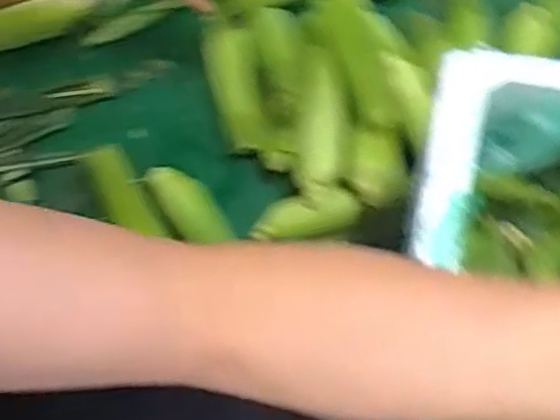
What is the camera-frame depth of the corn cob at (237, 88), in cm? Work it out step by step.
Edge pixels: (222, 23), (249, 152)
Physical span across the view ≈ 18.0 cm
Span in the image = √((249 − 222)² + (152 − 23)²) = 132 px
Focal length ≈ 690 px
Depth = focal length × physical span / span in the image = 690 × 18.0 / 132 = 94.1 cm
